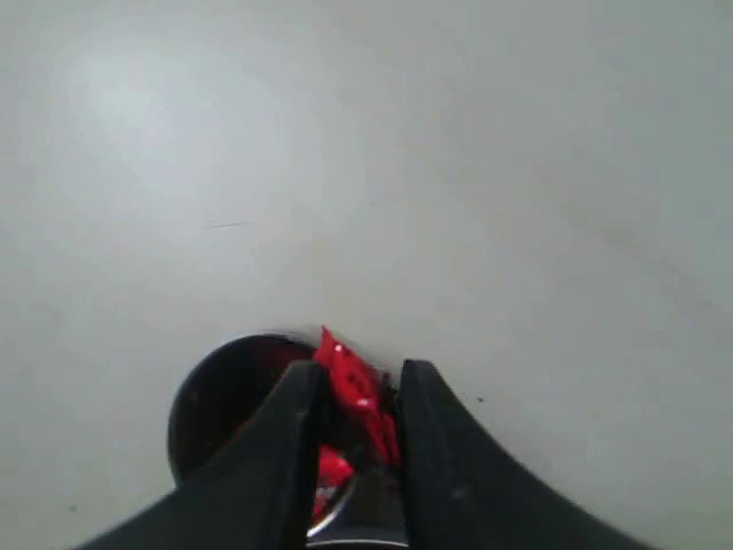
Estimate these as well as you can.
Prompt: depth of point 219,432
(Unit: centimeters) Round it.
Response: 21 cm.

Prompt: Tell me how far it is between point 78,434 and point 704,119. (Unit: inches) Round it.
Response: 13 in.

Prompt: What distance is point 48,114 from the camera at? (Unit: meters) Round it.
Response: 0.31 m.

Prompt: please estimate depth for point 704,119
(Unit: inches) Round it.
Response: 10 in.

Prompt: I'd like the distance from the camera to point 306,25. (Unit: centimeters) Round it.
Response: 30 cm.

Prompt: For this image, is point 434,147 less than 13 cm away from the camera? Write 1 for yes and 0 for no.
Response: 0

